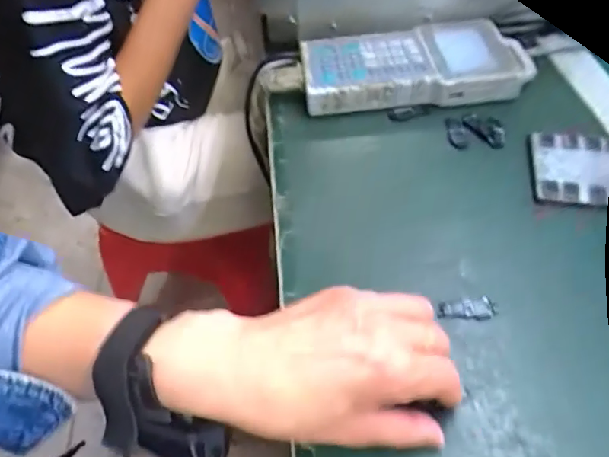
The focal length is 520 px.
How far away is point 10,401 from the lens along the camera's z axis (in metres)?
0.272

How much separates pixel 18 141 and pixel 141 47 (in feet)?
0.670

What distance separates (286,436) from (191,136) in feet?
1.679

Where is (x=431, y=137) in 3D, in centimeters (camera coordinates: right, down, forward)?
(11.8, -8.5, 48.2)

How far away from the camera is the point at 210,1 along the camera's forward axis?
699 mm

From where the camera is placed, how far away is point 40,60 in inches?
20.29

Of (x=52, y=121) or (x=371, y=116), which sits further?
(x=52, y=121)

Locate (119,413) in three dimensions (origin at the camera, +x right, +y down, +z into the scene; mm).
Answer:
(-95, 95, 265)

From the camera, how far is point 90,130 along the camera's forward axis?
56.2 centimetres

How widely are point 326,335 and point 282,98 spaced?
1.036 ft

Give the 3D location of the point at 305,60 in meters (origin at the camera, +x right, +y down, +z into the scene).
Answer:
(0.001, -0.164, 0.506)

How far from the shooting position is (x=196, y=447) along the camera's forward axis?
0.907 feet

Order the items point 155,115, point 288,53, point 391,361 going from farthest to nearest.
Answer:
point 155,115 > point 288,53 > point 391,361

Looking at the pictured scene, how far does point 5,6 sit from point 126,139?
167 millimetres

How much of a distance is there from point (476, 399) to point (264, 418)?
0.451ft

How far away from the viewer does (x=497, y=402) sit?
1.021 ft

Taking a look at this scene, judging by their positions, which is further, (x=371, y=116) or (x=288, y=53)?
(x=288, y=53)

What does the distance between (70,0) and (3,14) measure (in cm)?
6.7

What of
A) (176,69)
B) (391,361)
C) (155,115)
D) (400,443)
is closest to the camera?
(391,361)

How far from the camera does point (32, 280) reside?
12.02 inches

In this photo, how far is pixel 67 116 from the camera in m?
0.537

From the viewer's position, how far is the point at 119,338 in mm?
267

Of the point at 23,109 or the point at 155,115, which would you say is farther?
the point at 155,115
